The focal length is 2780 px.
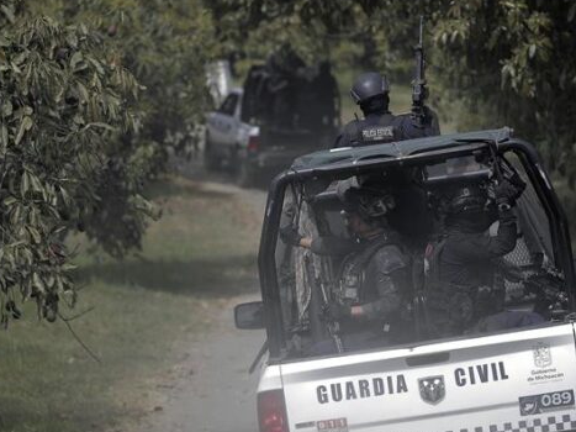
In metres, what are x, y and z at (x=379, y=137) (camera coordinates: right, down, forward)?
(0.54, -0.47, 16.51)

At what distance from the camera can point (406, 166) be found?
1322cm

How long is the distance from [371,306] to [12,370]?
11.2m

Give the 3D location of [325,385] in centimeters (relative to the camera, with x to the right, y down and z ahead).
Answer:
(17, 78, 1276)

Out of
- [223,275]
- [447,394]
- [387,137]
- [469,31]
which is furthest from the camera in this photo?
[223,275]

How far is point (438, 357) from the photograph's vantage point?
12641 millimetres

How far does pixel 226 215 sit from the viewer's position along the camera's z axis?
4954 cm

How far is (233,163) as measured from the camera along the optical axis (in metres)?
57.5

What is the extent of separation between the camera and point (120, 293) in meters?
32.7

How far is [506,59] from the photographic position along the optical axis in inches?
908

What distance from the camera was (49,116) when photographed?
46.0 feet

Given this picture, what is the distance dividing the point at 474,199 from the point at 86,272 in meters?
21.8

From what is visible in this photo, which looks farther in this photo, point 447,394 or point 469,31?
point 469,31

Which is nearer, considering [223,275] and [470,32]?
[470,32]

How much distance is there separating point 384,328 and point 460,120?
81.7 ft

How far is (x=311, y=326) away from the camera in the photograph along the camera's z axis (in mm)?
15339

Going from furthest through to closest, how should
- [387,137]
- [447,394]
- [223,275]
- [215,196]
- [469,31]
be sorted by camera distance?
[215,196] → [223,275] → [469,31] → [387,137] → [447,394]

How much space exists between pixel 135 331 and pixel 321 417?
15.9m

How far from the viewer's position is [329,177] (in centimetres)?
1365

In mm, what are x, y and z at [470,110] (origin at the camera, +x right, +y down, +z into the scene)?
(2295, -1326, 34924)

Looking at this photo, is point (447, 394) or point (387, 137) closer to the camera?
point (447, 394)

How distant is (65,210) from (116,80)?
87 cm

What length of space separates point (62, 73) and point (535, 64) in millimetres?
9349
